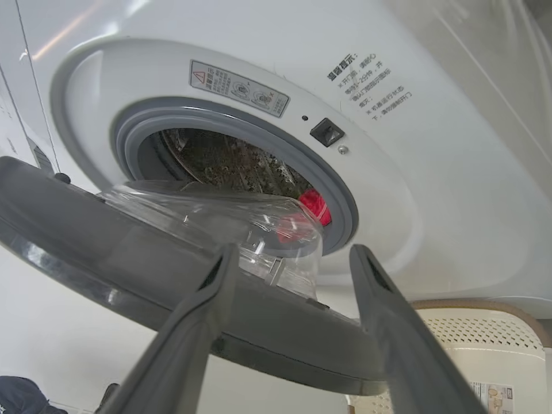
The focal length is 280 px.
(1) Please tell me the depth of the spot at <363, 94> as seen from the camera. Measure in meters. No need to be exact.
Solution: Its depth is about 0.18 m.
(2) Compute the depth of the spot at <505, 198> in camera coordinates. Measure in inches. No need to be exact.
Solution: The spot at <505, 198> sits about 8 in away.
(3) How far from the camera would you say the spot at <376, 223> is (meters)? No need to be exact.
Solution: Depth: 0.33 m.
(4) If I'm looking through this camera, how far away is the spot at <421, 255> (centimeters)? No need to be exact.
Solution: Maybe 32 cm.
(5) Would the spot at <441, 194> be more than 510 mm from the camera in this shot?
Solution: no
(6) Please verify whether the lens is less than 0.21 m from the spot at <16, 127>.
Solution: no
